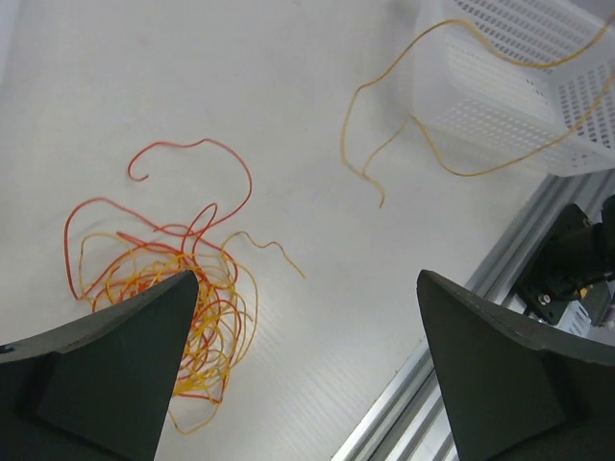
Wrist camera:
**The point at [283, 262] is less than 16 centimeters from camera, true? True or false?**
false

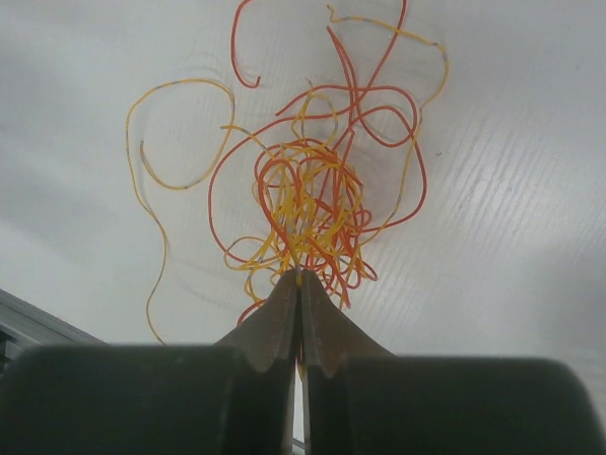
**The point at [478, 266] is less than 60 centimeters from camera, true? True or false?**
true

